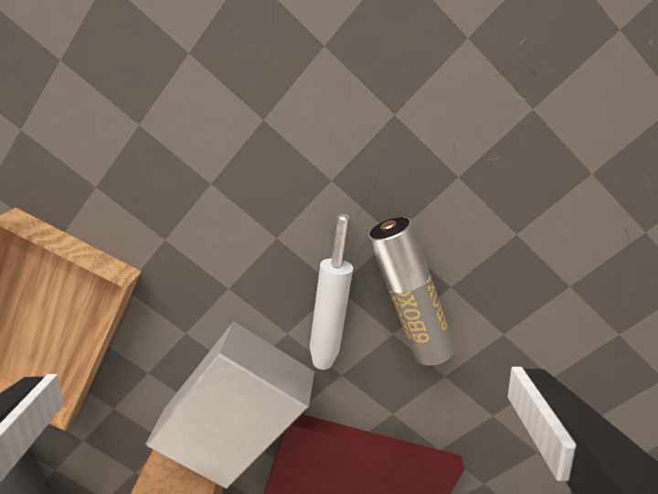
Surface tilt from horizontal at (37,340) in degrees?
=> 0
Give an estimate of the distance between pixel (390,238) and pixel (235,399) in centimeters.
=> 8
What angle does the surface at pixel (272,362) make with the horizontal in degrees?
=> 90
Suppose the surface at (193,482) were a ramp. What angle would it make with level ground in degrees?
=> 90
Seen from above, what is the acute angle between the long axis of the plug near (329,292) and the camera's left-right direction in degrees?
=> 83
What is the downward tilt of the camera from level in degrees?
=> 64
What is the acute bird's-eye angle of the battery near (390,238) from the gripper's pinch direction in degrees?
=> 69
